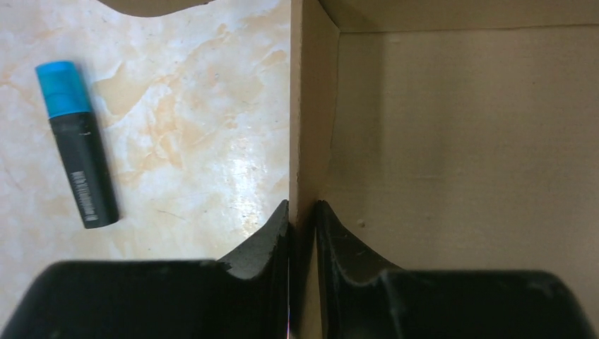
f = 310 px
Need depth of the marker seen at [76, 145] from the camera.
186 millimetres

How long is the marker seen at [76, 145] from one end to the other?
104 millimetres

